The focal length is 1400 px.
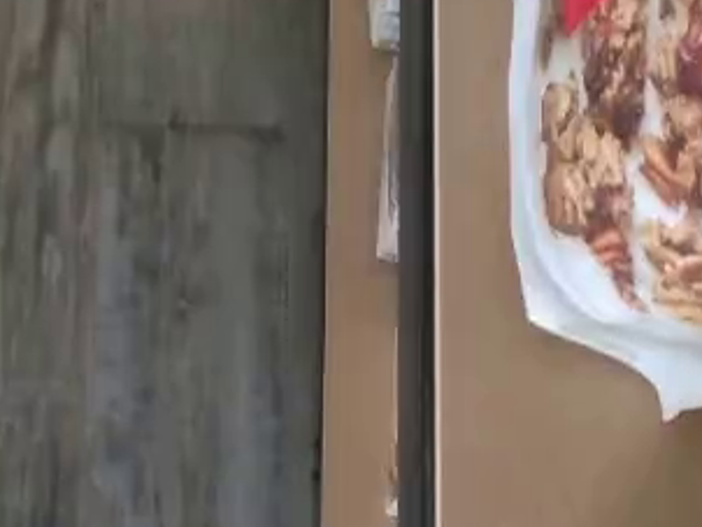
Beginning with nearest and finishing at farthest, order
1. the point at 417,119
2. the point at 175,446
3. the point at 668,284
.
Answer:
1. the point at 668,284
2. the point at 417,119
3. the point at 175,446

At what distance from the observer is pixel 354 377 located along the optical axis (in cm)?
94.8

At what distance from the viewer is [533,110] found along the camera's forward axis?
263 millimetres

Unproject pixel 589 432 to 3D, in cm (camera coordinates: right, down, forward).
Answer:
(4.7, 3.3, 27.2)

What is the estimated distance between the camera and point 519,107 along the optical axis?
27.1 centimetres

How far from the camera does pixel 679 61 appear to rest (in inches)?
8.29

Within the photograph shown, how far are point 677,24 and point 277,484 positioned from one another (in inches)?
31.79

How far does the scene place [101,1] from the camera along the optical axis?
1100mm

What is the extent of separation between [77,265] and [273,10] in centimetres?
24.9

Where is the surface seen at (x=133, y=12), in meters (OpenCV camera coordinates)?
(-0.160, -0.185, 1.098)

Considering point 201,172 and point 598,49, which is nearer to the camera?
point 598,49

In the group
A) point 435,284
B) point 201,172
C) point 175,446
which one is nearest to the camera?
point 435,284

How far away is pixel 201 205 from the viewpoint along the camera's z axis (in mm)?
1053

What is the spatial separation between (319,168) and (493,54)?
2.544ft

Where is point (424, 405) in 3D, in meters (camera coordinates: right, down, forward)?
(0.015, 0.029, 0.291)

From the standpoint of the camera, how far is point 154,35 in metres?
1.093

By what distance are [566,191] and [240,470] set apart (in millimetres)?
767

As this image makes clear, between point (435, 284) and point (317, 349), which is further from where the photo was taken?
point (317, 349)

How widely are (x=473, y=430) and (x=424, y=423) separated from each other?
0.067ft

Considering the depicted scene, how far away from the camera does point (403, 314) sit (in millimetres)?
329

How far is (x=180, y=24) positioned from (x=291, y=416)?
0.313m

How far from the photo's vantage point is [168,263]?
1.037 metres

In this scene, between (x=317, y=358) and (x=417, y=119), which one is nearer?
(x=417, y=119)
